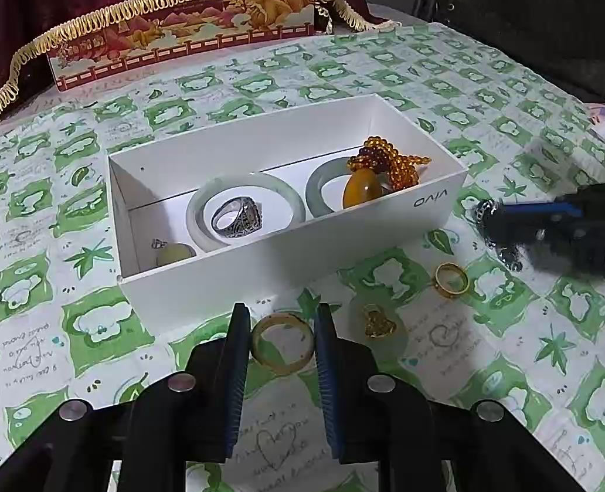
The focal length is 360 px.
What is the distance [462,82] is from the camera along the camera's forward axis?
0.378 m

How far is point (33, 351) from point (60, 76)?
16.36 inches

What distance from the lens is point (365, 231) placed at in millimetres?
175

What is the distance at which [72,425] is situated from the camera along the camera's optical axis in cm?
6.0

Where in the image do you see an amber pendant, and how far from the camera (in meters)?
[363,187], 0.200 meters

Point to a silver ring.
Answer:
[235, 219]

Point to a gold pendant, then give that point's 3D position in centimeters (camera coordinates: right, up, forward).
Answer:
(378,322), at (3.7, -3.7, 16.9)

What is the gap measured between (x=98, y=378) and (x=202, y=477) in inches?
2.59

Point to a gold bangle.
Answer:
[282,345]

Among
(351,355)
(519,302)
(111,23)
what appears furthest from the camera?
(111,23)

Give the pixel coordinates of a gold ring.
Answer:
(451, 280)

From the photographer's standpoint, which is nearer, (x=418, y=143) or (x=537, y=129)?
(x=418, y=143)

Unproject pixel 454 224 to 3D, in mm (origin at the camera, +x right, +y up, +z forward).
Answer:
(97, 13, 216)

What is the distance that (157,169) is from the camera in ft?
0.655

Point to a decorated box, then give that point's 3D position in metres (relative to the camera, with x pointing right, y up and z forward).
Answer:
(187, 37), at (-0.156, 0.287, 0.418)

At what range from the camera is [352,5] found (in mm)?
481

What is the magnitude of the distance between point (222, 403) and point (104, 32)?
482mm

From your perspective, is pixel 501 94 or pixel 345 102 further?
pixel 501 94

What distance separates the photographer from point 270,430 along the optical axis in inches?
5.20

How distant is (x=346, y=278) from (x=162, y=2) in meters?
0.418

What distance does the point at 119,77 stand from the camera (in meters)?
0.401

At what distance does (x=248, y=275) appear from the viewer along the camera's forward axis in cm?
15.8

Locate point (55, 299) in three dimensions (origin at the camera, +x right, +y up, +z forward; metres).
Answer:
(-0.134, -0.032, 0.162)
